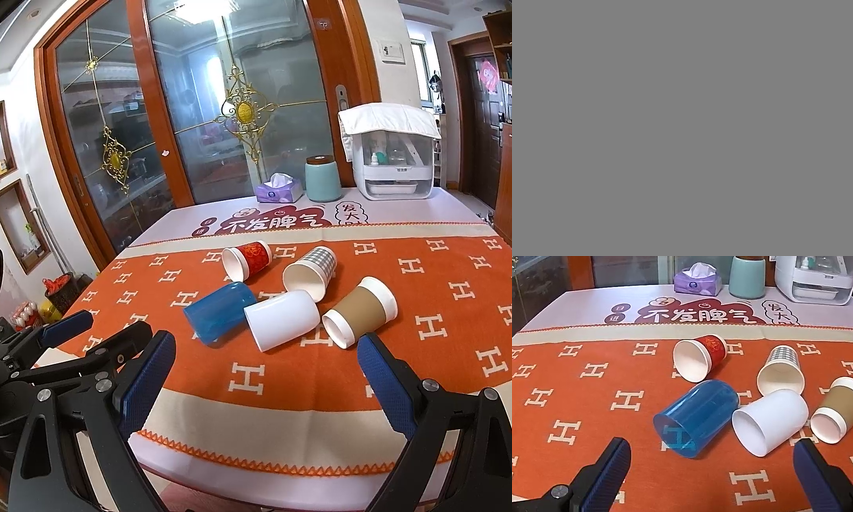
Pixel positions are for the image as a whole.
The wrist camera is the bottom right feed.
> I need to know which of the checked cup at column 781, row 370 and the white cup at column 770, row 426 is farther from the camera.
The more distant is the checked cup.
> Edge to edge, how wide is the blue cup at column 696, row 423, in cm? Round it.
Approximately 6 centimeters.
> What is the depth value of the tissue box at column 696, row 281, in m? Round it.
It's roughly 0.75 meters from the lens.
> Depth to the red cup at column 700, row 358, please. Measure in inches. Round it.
The camera is 16 inches from the red cup at column 700, row 358.
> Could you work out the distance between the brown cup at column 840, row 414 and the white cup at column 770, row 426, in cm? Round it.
Around 10 centimeters.
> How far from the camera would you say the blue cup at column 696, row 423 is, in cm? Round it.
Close to 29 centimeters.
